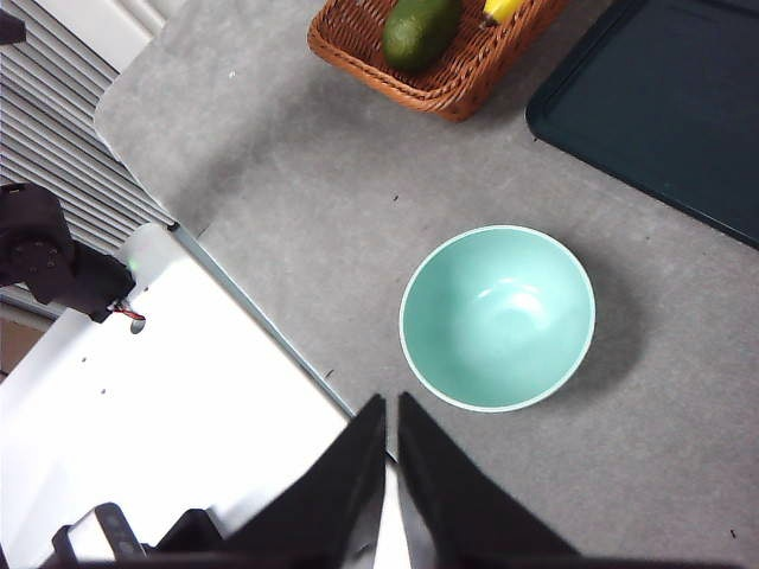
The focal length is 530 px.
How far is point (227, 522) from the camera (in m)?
0.406
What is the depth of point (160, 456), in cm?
45.6
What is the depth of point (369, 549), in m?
0.096
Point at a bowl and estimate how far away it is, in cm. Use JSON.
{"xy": [498, 318], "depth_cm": 37.7}
